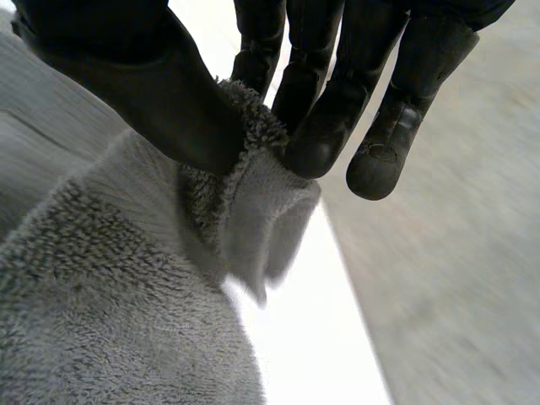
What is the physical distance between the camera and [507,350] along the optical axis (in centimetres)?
48.9

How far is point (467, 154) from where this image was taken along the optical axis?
60.2cm

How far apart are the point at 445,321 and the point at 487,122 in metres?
0.362

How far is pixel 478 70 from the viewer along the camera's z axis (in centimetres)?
63.5

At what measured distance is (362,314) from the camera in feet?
2.012

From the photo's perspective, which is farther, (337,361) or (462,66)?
(462,66)

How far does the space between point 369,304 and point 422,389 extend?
0.499ft

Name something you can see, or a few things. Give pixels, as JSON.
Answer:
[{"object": "towel", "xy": [245, 203]}]

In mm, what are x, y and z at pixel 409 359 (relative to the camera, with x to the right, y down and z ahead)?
(239, 267, 553)

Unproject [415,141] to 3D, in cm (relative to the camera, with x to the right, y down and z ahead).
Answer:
(29.7, -11.7, 66.2)

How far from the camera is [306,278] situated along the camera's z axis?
0.500m

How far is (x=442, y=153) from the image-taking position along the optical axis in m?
0.625

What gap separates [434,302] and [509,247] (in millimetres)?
145

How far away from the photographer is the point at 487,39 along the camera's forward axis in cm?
64.5

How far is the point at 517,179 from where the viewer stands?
54.7cm

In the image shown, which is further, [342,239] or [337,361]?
[342,239]

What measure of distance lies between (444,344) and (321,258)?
237mm
